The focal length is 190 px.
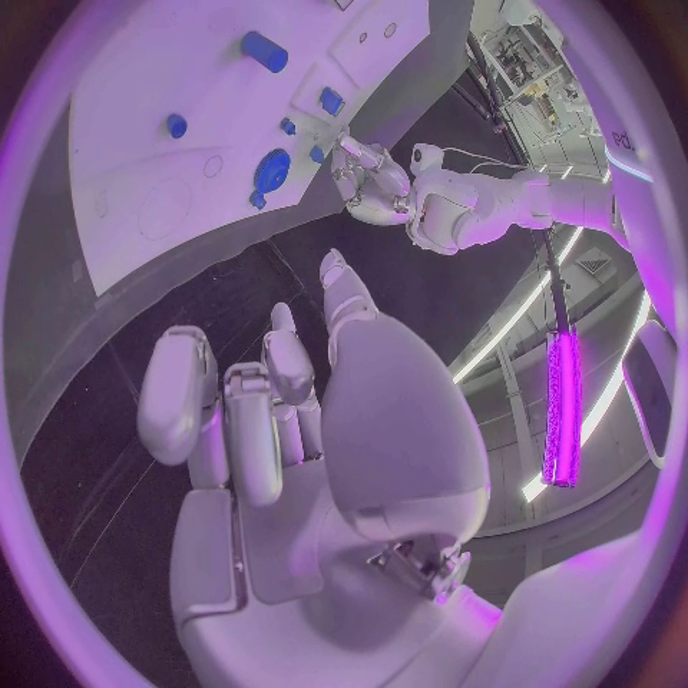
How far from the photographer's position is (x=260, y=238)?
0.383m

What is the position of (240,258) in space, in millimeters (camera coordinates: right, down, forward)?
(-397, -280, 704)

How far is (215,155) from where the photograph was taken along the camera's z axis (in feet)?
0.463

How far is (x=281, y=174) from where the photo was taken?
0.237 meters

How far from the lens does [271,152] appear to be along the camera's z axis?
0.205 metres

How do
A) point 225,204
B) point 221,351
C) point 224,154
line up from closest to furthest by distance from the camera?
point 224,154, point 225,204, point 221,351

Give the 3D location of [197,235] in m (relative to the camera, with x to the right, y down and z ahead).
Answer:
(-0.192, -0.119, 0.208)

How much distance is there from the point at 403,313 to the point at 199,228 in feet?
3.401

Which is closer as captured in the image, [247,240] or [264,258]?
[247,240]

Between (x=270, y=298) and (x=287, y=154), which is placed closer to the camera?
(x=287, y=154)

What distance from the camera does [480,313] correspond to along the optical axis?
1.066 m

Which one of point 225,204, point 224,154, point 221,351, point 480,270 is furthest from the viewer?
point 480,270

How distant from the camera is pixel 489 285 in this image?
1.006 metres

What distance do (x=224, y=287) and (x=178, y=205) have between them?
1.944ft

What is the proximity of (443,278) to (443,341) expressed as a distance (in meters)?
0.325

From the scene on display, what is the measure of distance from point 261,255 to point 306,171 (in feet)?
1.779

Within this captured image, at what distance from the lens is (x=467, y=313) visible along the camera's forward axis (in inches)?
42.10

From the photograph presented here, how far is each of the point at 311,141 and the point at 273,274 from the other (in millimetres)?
619

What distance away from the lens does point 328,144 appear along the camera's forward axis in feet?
0.935

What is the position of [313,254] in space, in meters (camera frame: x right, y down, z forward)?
(-0.116, -0.352, 0.905)

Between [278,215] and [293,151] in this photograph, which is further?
[278,215]

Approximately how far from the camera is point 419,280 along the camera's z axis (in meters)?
1.012

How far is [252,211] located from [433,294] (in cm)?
104.0
